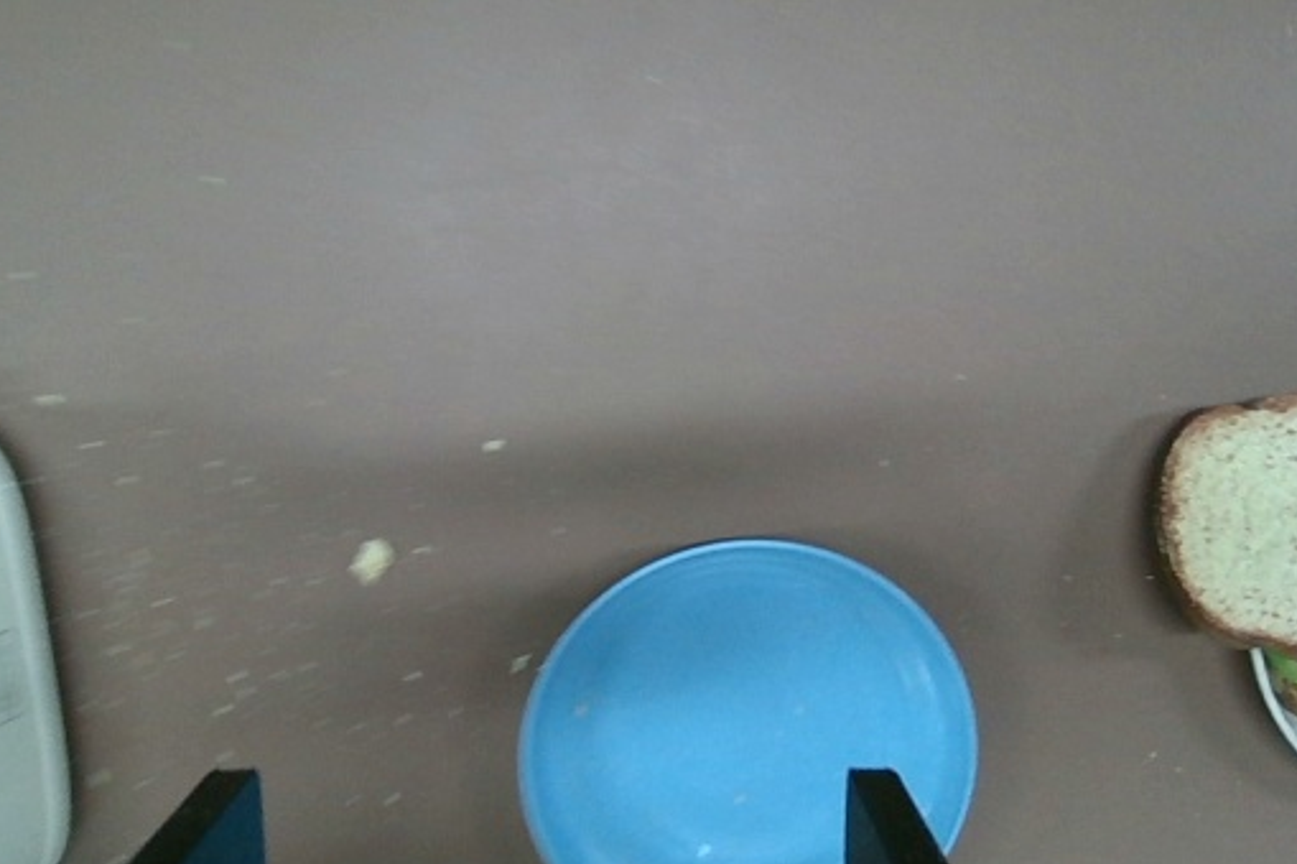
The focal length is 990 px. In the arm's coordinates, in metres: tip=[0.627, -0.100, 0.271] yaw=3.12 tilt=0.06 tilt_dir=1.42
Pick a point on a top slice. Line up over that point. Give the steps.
Top slice: pixel (1293, 495)
Where the gripper would land: (601, 466)
Error right in the picture ~ 0.288 m
Error up in the picture ~ -0.013 m
Picture right, in the arm's axes = (cos(yaw), sin(yaw)) = (cos(3.12), sin(3.12)) = (-1.000, 0.022)
Picture up, in the arm's axes = (-sin(yaw), cos(yaw)) = (-0.022, -1.000)
Move = error right * picture right + error up * picture up = 0.288 * (-1.000, 0.022) + (-0.013) * (-0.022, -1.000) = (-0.288, 0.019) m
Target = tip + move = (0.627, -0.100) + (-0.288, 0.019) = (0.339, -0.081) m
Length of the move = sqrt((-0.288)**2 + 0.019**2) = 0.289 m
Lined up before moving (within 0.02 m)? 0.289 >= 0.02, so no
